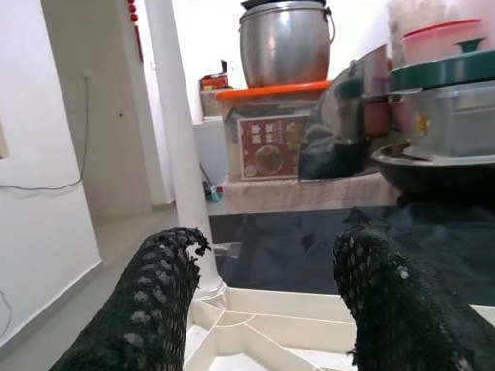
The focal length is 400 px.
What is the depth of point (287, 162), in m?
1.11
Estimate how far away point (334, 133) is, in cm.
109.2
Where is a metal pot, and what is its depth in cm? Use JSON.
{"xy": [285, 35], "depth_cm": 106.2}
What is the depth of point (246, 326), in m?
0.40
